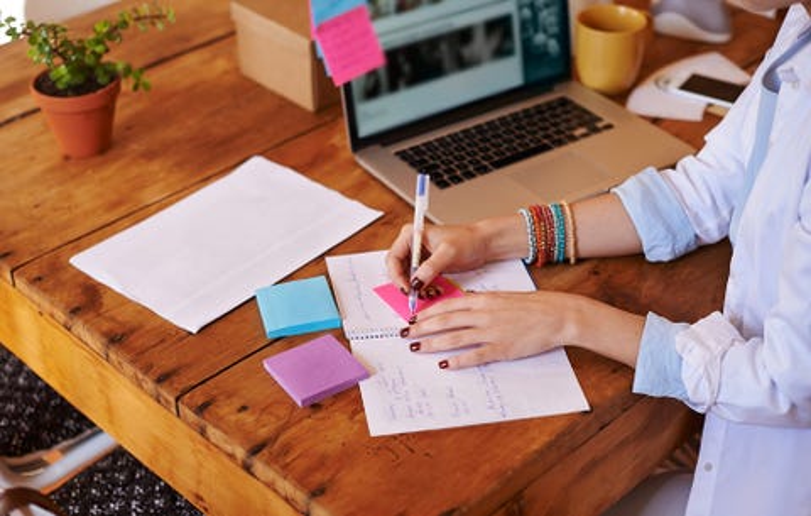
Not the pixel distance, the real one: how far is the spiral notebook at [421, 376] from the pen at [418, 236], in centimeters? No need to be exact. about 18 centimeters
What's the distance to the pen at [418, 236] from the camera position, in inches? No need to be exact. about 65 inches
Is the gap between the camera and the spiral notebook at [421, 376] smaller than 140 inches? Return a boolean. true
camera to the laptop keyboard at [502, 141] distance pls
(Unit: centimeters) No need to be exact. about 189 centimeters
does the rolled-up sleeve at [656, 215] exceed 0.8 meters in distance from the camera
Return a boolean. true
